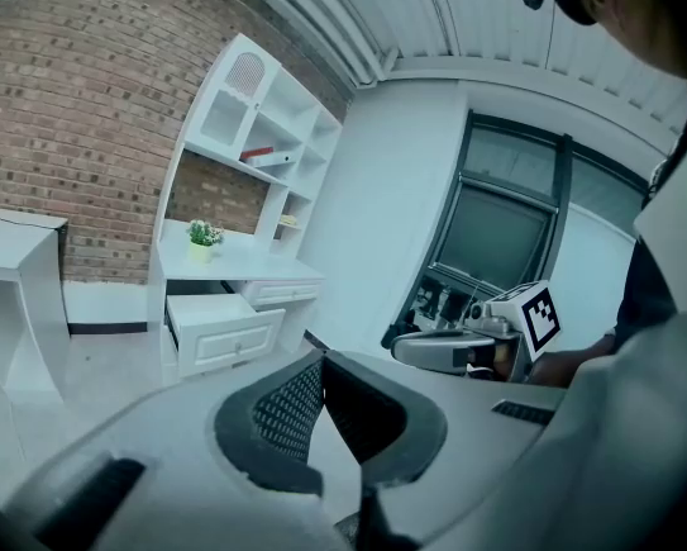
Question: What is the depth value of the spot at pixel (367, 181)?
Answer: 1.47 meters

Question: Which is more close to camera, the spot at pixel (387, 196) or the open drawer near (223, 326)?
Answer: The open drawer near (223, 326)

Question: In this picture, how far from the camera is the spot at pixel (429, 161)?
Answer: 1.24 meters

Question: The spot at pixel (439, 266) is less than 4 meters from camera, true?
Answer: Yes

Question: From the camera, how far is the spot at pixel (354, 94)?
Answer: 1.50 meters

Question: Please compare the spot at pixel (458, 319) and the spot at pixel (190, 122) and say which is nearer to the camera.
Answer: The spot at pixel (190, 122)

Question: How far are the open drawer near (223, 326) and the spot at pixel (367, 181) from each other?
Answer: 1.45 meters

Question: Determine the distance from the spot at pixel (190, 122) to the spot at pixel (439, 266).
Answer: 1.86 meters

